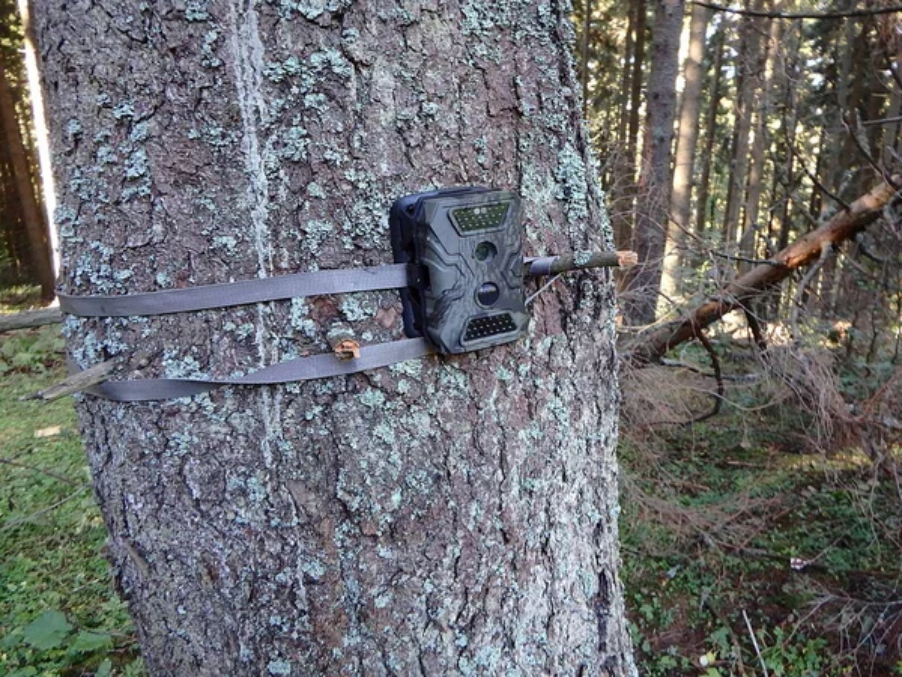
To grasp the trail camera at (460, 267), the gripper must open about 0.099 m.
